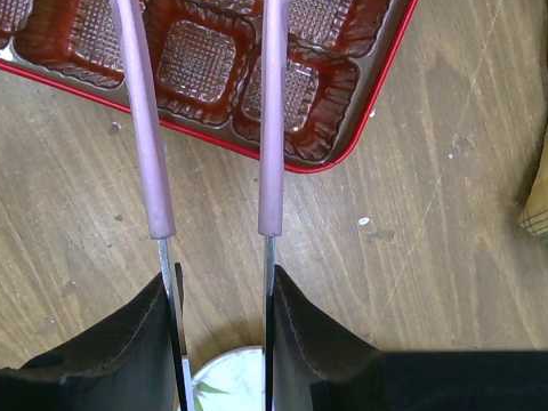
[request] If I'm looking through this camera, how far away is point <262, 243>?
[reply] Roughly 0.246 m from the viewpoint.
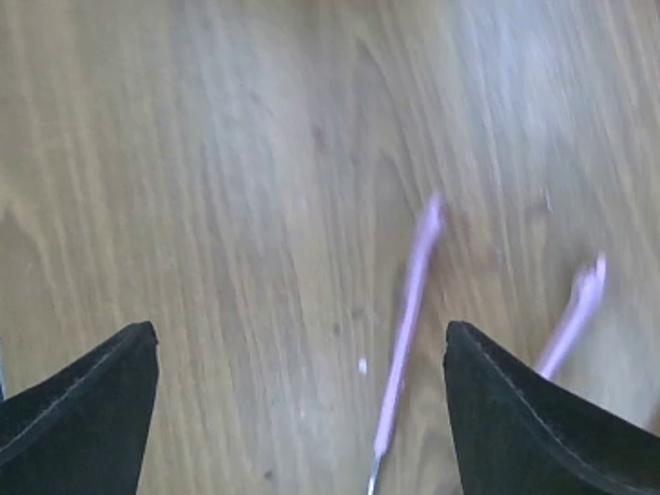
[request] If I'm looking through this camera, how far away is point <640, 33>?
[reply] Roughly 0.266 m from the viewpoint.
